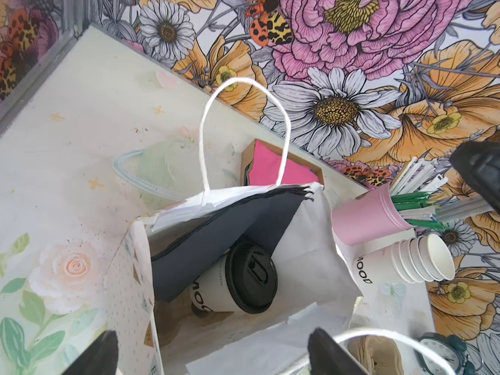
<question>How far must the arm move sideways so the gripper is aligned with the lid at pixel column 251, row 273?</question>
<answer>right 47 millimeters</answer>
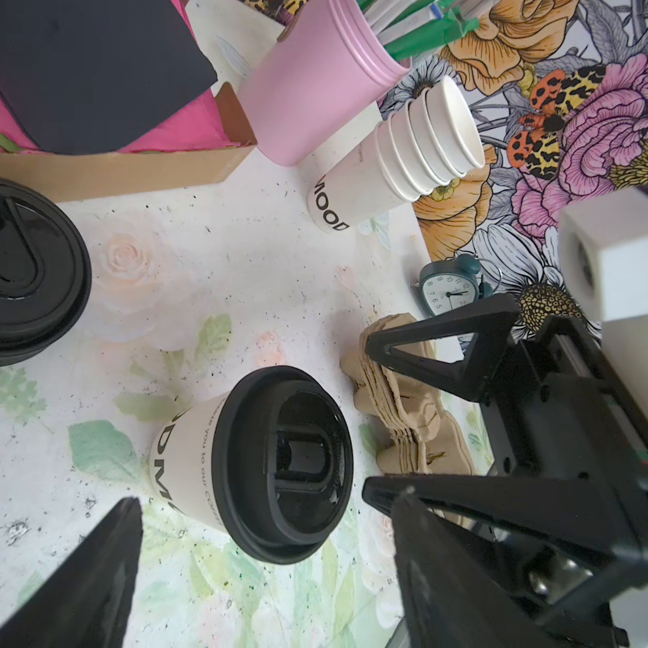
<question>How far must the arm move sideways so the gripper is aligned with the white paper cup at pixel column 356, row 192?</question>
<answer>right 93 millimeters</answer>
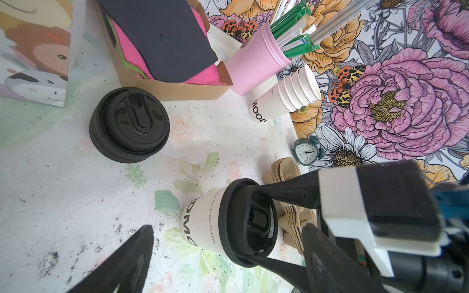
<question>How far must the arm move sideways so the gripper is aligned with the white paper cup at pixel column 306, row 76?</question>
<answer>right 177 millimeters</answer>
